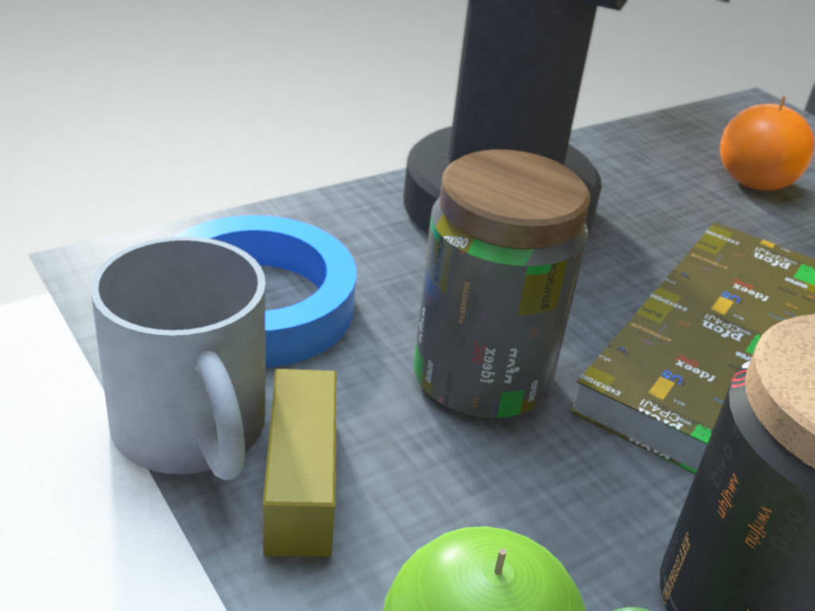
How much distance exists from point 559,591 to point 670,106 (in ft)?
9.264

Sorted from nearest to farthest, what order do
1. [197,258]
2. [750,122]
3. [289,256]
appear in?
[197,258]
[289,256]
[750,122]

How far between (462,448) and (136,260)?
170 millimetres

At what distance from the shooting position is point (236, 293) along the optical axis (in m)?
0.431

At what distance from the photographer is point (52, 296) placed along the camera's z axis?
0.506 meters

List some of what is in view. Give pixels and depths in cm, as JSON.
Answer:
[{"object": "jar", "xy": [499, 282], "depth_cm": 40.5}]

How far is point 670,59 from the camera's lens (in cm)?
325.6

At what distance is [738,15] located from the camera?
3705mm

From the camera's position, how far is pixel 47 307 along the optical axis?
499 millimetres

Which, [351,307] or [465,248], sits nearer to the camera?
[465,248]

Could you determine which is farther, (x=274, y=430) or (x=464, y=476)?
(x=464, y=476)

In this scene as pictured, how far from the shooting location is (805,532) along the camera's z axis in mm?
301

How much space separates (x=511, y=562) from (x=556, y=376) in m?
0.192

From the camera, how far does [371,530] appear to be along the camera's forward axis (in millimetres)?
398

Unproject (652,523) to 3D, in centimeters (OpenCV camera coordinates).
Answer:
(10.7, 9.5, 41.5)

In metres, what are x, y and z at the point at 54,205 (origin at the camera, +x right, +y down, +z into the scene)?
(-0.804, -0.228, 2.161)

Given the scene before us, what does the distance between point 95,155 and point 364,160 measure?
676 millimetres

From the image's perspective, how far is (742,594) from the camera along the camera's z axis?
329 millimetres
